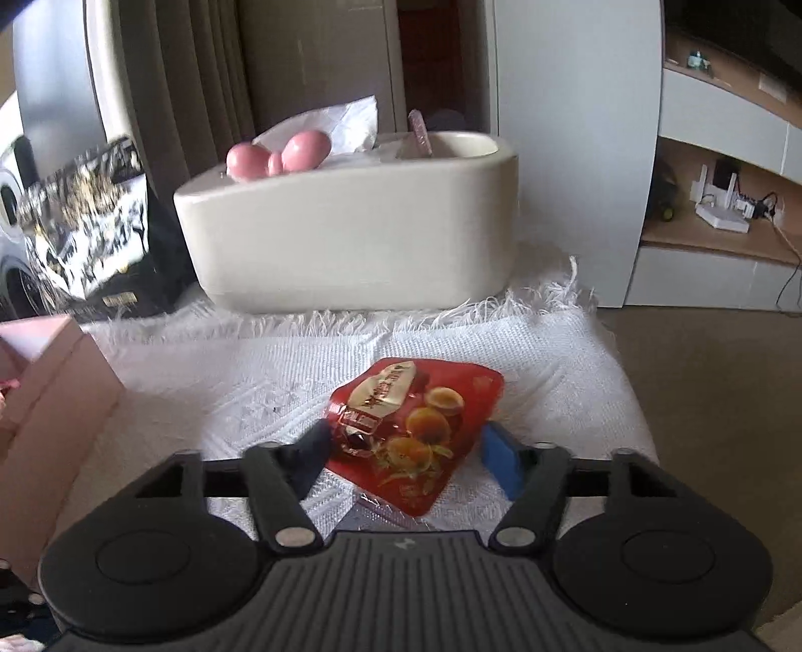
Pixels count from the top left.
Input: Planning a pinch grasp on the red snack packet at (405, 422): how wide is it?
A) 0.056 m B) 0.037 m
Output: A
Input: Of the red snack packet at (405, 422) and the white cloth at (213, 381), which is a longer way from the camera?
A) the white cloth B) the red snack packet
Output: A
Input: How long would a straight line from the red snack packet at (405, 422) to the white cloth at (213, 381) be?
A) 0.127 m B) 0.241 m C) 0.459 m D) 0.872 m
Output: A
